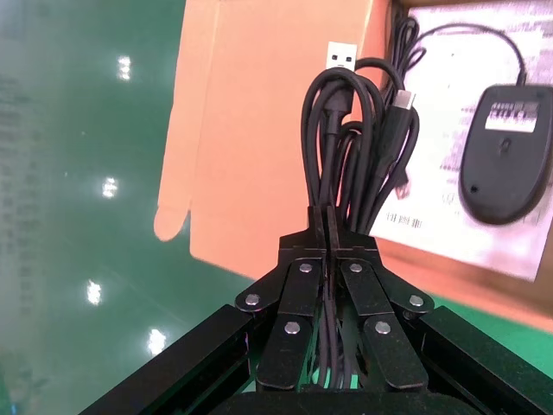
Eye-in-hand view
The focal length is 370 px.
For this image, is the spot at pixel [386, 363] less than 56 millimetres away from the camera?
[A] Yes
[B] No
[B] No
Find the depth of the spot at pixel [314, 295].
[A] 104 millimetres
[B] 47 millimetres
[A] 104 millimetres
The spot at pixel [207, 390] is how far from the camera?
[A] 157 millimetres
[B] 287 millimetres
[C] 86 millimetres
[C] 86 millimetres
Check: the spot at pixel [176, 367] nearer than 43 millimetres to camera?
[A] Yes
[B] No
[B] No
Does the spot at pixel [460, 374] sit beyond the 200 millimetres mark from the camera?
[A] No
[B] Yes
[A] No
